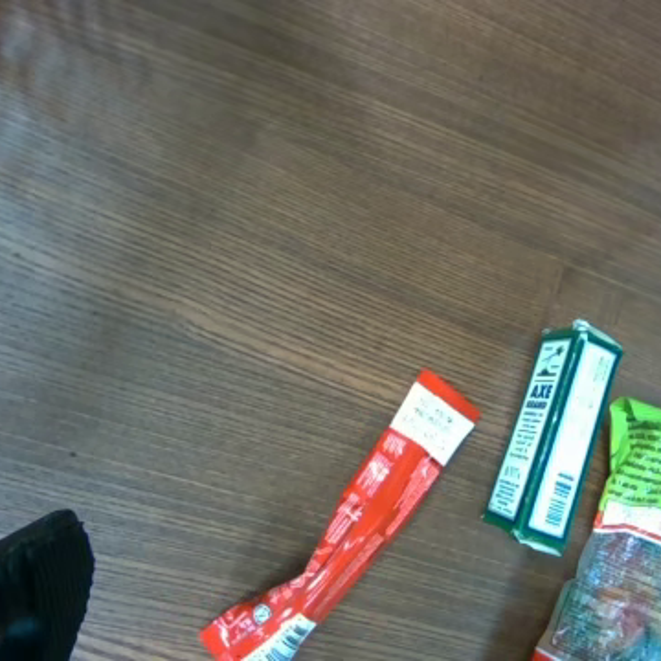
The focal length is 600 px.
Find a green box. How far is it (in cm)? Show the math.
Position in the image: (531, 505)
Endpoints: (520, 542), (591, 328)
Size in the image = sqrt((591 - 520)^2 + (542 - 328)^2) = 225 px
Actual size: about 9.7 cm
Distance = focal length * actual size / size in the image = 600 * 9.7 / 225 = 25.9 cm
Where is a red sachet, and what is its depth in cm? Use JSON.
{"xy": [263, 627], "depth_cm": 23.6}
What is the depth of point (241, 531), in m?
0.248
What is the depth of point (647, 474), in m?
0.268
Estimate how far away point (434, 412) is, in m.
0.269
